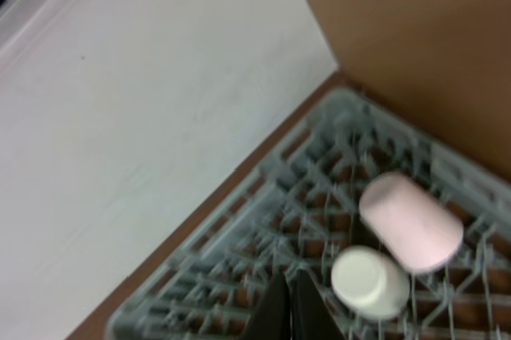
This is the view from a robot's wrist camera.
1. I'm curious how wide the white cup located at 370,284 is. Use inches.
2.6 inches
